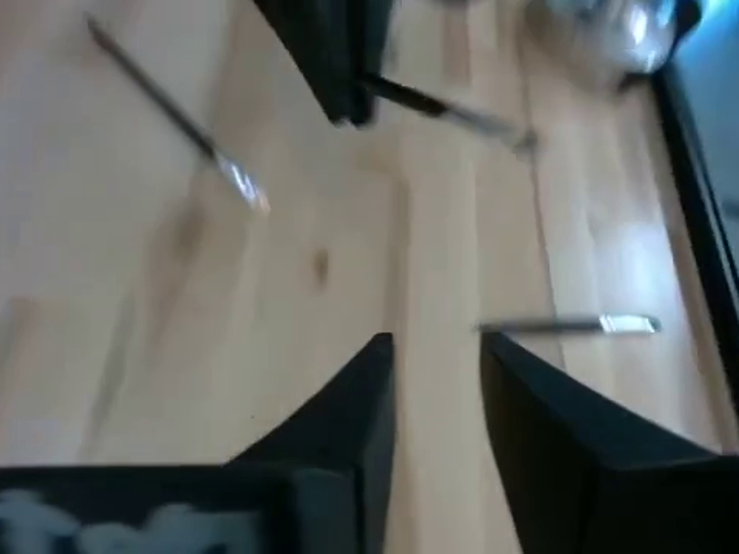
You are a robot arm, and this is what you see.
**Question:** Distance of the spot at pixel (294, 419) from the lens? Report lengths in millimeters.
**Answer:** Looks like 69 millimeters.

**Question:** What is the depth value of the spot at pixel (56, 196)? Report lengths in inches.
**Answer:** Roughly 9.4 inches.

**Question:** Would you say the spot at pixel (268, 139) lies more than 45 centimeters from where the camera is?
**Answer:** no

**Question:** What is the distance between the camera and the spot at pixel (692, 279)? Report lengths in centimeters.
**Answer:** That's 34.8 centimeters.

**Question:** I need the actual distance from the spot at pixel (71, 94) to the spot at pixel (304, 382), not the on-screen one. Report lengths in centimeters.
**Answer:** roughly 19.0 centimeters

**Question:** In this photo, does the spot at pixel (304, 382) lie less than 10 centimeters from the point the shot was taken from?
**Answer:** no

